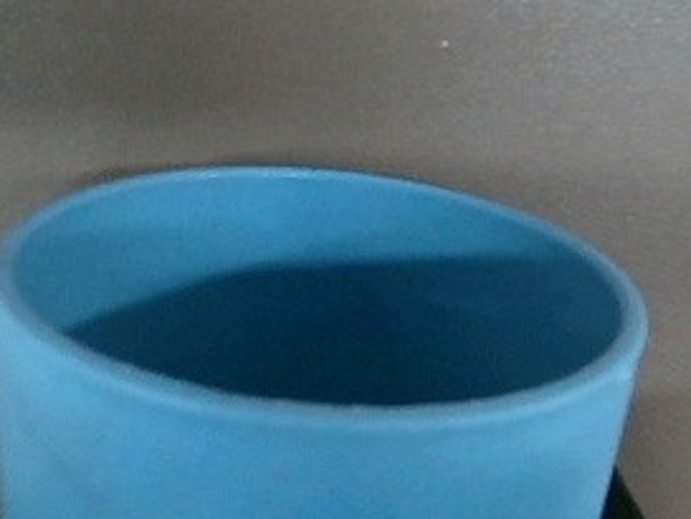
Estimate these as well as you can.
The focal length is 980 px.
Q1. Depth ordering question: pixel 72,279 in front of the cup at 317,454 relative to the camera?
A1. no

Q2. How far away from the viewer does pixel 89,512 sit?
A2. Close to 10.6 centimetres.

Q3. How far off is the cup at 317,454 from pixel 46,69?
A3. Roughly 8.6 centimetres in a straight line.

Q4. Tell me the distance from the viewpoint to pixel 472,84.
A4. It's roughly 15.4 centimetres from the lens.

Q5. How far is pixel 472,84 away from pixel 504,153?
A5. It comes to 1.2 centimetres.

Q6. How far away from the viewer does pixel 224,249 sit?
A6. 15.7 centimetres from the camera.

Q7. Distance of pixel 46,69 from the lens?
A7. Its depth is about 15.3 centimetres.

